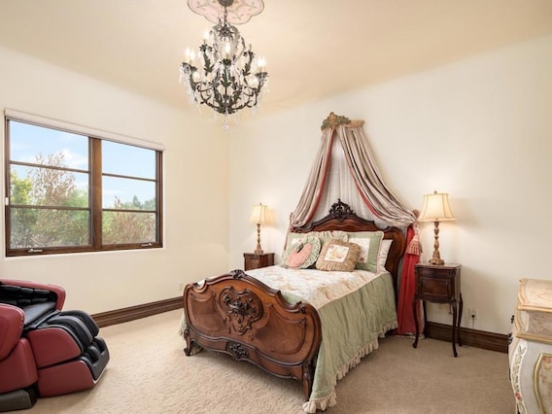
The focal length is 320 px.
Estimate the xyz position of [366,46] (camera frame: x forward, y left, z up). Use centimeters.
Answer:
(316, -88, 156)

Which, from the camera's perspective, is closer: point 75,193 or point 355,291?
point 355,291

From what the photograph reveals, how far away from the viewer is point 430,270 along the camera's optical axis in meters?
3.23

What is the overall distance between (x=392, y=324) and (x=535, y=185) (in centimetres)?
191

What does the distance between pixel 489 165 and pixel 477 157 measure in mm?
134

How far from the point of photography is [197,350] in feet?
10.1

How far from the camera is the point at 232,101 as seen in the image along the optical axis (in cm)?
252

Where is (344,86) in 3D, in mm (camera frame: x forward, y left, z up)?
(4093, -860, 1524)

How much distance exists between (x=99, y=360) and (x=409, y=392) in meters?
2.38

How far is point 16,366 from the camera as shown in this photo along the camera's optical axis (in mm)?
2129

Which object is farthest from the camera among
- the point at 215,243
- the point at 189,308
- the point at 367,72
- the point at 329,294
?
the point at 215,243

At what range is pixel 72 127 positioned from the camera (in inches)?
142

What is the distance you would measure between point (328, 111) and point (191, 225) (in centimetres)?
262

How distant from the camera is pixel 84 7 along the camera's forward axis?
251 centimetres

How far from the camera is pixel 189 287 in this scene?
3010 mm

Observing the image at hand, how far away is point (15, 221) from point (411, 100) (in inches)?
178

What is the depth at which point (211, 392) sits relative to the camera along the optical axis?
236 centimetres

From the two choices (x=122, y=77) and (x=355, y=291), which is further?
(x=122, y=77)

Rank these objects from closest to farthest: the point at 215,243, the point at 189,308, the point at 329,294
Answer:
the point at 329,294 → the point at 189,308 → the point at 215,243

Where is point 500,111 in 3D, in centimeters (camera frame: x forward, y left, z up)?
(328, -224, 95)

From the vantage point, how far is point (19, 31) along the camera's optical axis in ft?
9.33

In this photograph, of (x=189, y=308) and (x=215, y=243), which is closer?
(x=189, y=308)

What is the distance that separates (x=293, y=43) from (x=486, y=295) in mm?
3139
